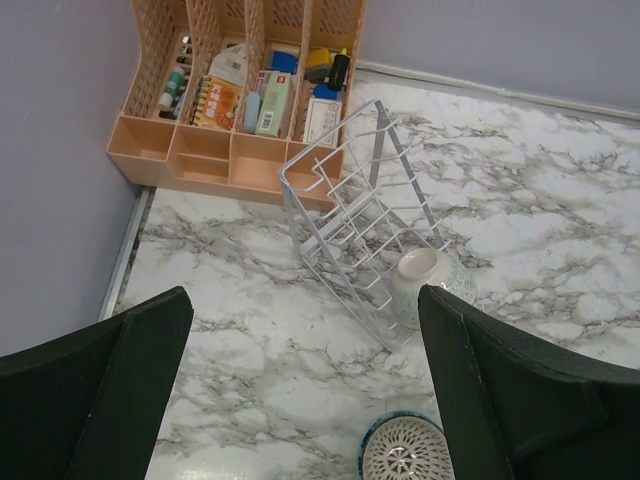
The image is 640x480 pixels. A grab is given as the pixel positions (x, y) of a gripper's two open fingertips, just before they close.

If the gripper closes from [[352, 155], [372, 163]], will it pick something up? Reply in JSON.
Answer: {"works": false, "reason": "finger_hits_object"}

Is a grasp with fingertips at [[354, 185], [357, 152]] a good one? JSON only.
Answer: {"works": false, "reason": "misses"}

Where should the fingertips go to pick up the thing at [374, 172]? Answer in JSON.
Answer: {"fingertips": [[362, 167], [382, 176]]}

